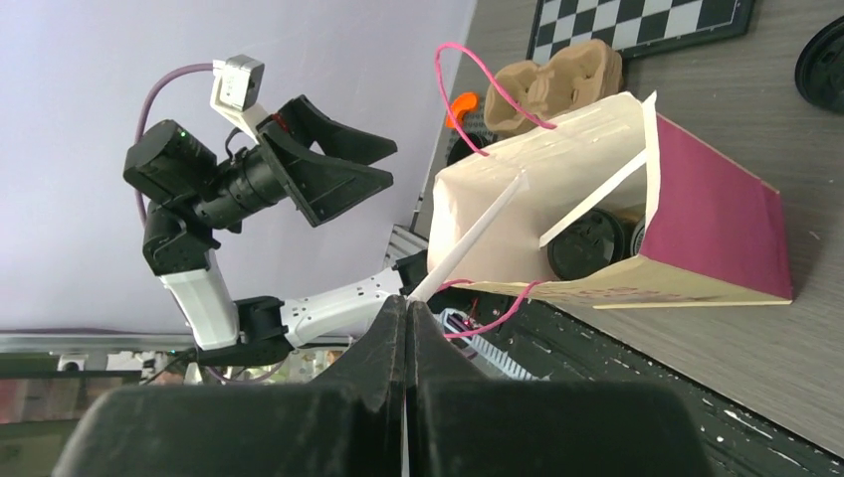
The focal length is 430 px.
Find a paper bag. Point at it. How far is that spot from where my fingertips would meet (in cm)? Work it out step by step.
Where the fingertips would meet: pixel (407, 296), depth: about 14.9 cm
Paper bag: pixel (711, 260), depth: about 30.1 cm
Ahead = object depth - fingertip depth = 30.1 - 14.9 = 15.2 cm
Right of the fingertips: about 21.1 cm
Down from the fingertips: about -0.6 cm
Total distance = sqrt(ahead^2 + right^2 + down^2) = sqrt(15.2^2 + 21.1^2 + (-0.6)^2) = 26.0 cm
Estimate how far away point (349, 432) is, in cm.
3.9
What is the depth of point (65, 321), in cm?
73.3
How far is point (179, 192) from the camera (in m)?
0.415
